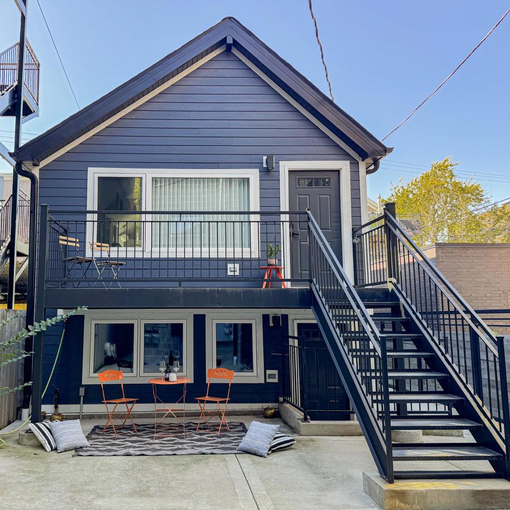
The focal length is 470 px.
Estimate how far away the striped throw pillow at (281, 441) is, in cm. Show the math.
Edge pixels: (271, 443), (295, 443)
True size: about 27.2 cm
Size in pixels = 295 - 271 = 24 px
Depth = focal length * true size / size in pixels = 470 * 27.2 / 24 = 532.7 cm
